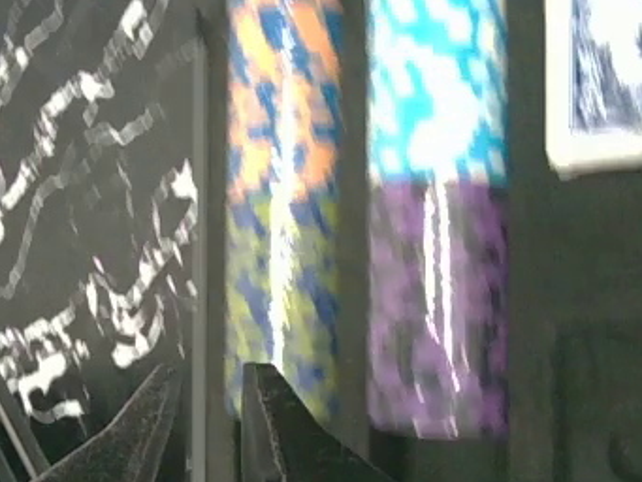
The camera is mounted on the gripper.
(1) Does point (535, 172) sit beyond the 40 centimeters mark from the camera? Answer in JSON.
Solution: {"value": false}
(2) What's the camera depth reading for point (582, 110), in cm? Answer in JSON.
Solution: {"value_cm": 21.3}
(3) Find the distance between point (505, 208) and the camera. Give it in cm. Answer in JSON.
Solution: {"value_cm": 22.5}
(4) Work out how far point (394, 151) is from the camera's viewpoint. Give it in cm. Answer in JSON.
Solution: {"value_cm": 23.0}
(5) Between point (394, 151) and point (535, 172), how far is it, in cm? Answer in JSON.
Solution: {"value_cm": 3.7}
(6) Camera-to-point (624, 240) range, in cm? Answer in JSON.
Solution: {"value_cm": 21.0}
